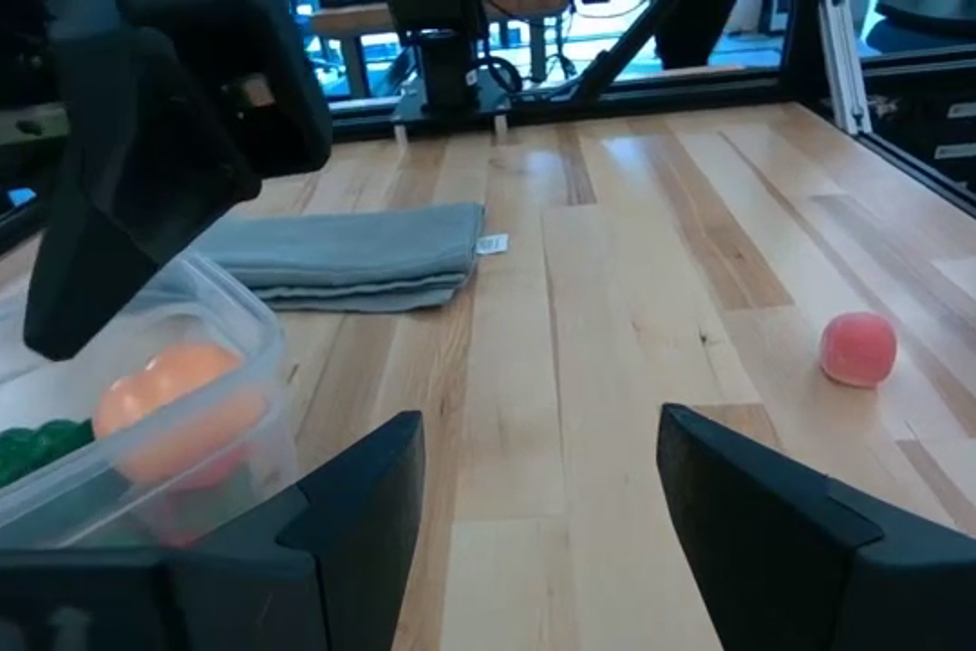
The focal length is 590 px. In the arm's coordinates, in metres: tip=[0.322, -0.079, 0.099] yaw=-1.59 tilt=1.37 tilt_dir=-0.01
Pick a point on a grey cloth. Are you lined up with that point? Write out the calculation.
Grey cloth: at (378, 261)
Spot straight below the gripper: below the image
Error right in the image ~ -0.084 m
Error up in the image ~ 0.263 m
Image right, in the arm's axes = (cos(yaw), sin(yaw)) = (cos(-1.59), sin(-1.59)) = (-0.019, -1.000)
Image up, in the arm's axes = (-sin(yaw), cos(yaw)) = (1.000, -0.019)
Move = error right * image right + error up * image up = -0.084 * (-0.019, -1.000) + 0.263 * (1.000, -0.019) = (0.265, 0.079) m
Target = tip + move = (0.322, -0.079) + (0.265, 0.079) = (0.587, 0.000) m
Distance to move = sqrt(0.265**2 + 0.079**2) = 0.277 m
Lined up (within 0.02 m)? 0.277 >= 0.02, so no
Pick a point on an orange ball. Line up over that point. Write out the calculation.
Orange ball: at (857, 358)
Spot straight below the gripper: below the image
Error right in the image ~ 0.148 m
Error up in the image ~ 0.128 m
Image right, in the arm's axes = (cos(yaw), sin(yaw)) = (cos(-1.59), sin(-1.59)) = (-0.019, -1.000)
Image up, in the arm's axes = (-sin(yaw), cos(yaw)) = (1.000, -0.019)
Move = error right * image right + error up * image up = 0.148 * (-0.019, -1.000) + 0.128 * (1.000, -0.019) = (0.125, -0.150) m
Target = tip + move = (0.322, -0.079) + (0.125, -0.150) = (0.447, -0.229) m
Distance to move = sqrt(0.125**2 + (-0.150)**2) = 0.195 m
Lined up before moving (within 0.02 m)? 0.195 >= 0.02, so no
